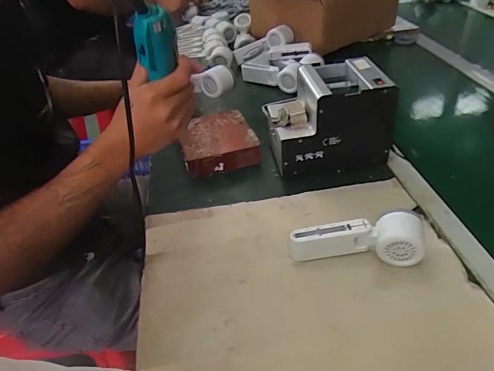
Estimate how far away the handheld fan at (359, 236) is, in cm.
52.1
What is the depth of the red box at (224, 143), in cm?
74.1
